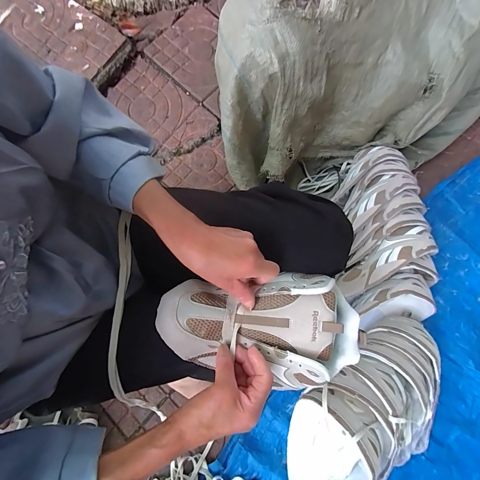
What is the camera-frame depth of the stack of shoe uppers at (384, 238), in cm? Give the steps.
Opposite edges: (366, 148), (373, 326)
Actual size parallel to the image plane ~ 41.5 cm
Apparent size = sqrt((373 - 366)**2 + (326 - 148)**2) = 178 px
Focal length ~ 280 px
Depth = focal length * actual size / apparent size = 280 * 41.5 / 178 = 65.3 cm
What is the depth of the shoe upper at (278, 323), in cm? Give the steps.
Opposite edges: (155, 325), (359, 325)
Actual size parallel to the image plane ~ 24.5 cm
Apparent size = 359 - 155 = 204 px
Depth = focal length * actual size / apparent size = 280 * 24.5 / 204 = 33.6 cm
